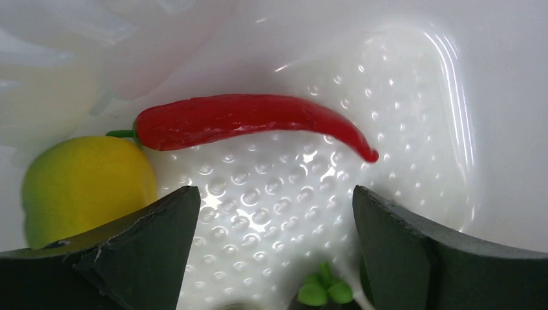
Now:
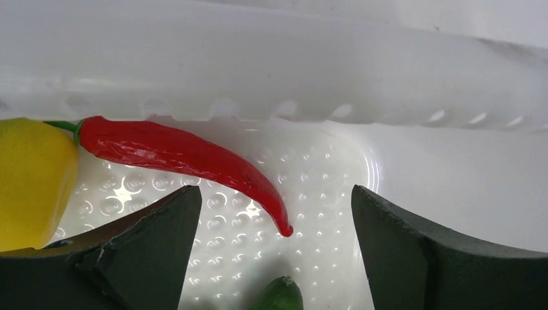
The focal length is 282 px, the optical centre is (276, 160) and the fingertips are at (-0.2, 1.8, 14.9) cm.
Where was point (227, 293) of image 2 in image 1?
[334, 240]
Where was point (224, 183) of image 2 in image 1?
[288, 128]
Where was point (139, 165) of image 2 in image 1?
[201, 142]
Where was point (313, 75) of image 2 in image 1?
out of view
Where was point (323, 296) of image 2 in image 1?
[438, 210]
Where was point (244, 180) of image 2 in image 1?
[307, 117]
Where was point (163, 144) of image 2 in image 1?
[213, 113]
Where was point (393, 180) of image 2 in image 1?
[471, 47]
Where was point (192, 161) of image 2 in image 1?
[248, 119]
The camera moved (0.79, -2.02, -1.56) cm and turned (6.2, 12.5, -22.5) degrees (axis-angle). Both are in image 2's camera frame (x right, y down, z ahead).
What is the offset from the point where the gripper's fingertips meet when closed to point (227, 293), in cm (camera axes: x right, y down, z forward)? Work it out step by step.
Same point in image 1: (334, 240)
Lens distortion: small
Without the rotation = (334, 240) rotated by (-6.2, -12.5, 22.5) degrees = (232, 277)
Disparity in y = 277 - 293 = -16 px
Pixels from centre = 277 - 160 = 117 px
Depth = (focal length · move down - pixels from centre · move ahead) / disparity = (282 · (-2.02) - 117 · (-1.56)) / (-16) = (-569.64 - (-182.52)) / (-16) = -387.12 / (-16) = 24.2 cm
Right of the camera = (x - centre x) · depth / focal length = (227 - 276) · 24.2 / 282 = -4.2 cm
Down from the camera = (y - centre y) · depth / focal length = (293 - 160) · 24.2 / 282 = 11.4 cm
From the fingertips = (right, down, depth) - fingertips = (-4.2, 11.4, 24.2) - (-0.2, 1.8, 14.9) = (-4.0, 9.6, 9.3) cm
Between the fingers? no
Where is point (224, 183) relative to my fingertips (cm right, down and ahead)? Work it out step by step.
Same point in image 1: (288, 128)
Lens distortion: small
Without the rotation = (288, 128) rotated by (-6.2, -12.5, 22.5) degrees = (233, 153)
Disparity in y = 153 - 183 = -30 px
Pixels from centre = 153 - 160 = -7 px
Depth = (focal length · move down - pixels from centre · move ahead) / disparity = (282 · (-2.02) - (-7) · (-1.56)) / (-30) = (-569.64 - 10.92) / (-30) = -580.56 / (-30) = 19.4 cm
Right of the camera = (x - centre x) · depth / focal length = (224 - 276) · 19.4 / 282 = -3.6 cm
Down from the camera = (y - centre y) · depth / focal length = (183 - 160) · 19.4 / 282 = 1.6 cm
From the fingertips = (right, down, depth) - fingertips = (-3.6, 1.6, 19.4) - (-0.2, 1.8, 14.9) = (-3.4, -0.2, 4.5) cm
Between the fingers? no
